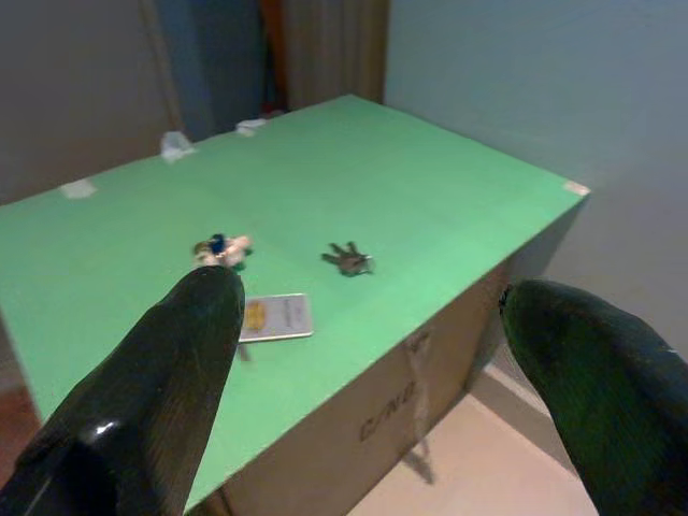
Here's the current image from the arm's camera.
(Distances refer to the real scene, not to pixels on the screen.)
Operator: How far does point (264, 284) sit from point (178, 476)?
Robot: About 35.5cm apart.
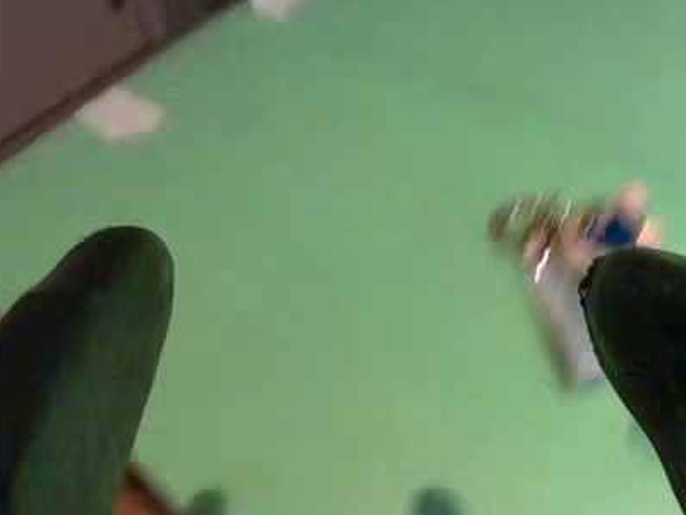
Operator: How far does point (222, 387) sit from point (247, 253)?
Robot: About 6.6cm apart.
